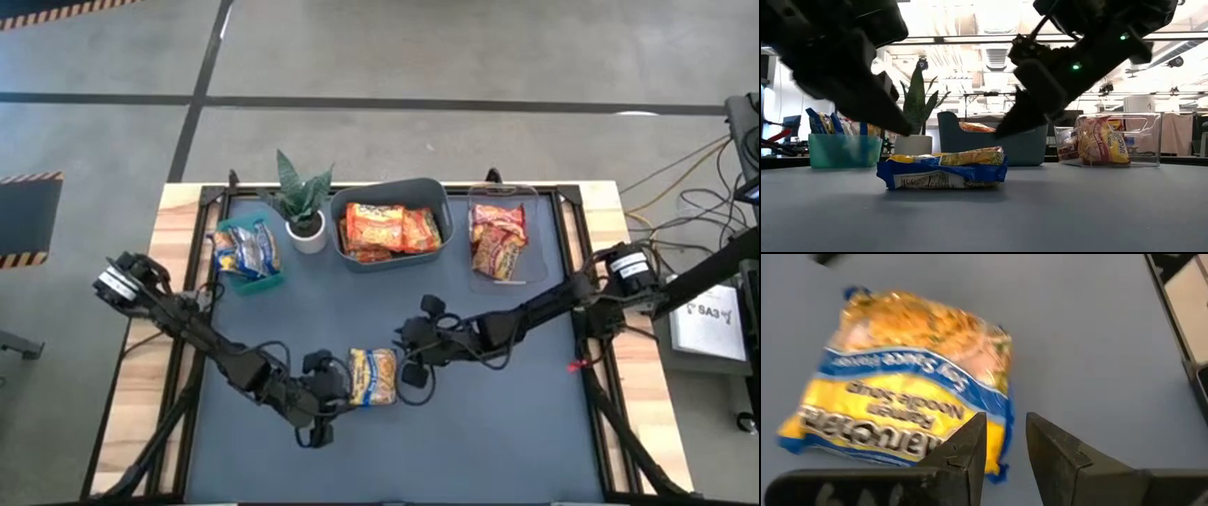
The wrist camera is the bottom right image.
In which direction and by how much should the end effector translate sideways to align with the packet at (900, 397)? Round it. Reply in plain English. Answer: The TCP must translate sideways to align with the packet at (900, 397), by 6 centimetres to the left.
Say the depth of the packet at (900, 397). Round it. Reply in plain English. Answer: From where the picture was taken, the packet at (900, 397) is about 13 centimetres away.
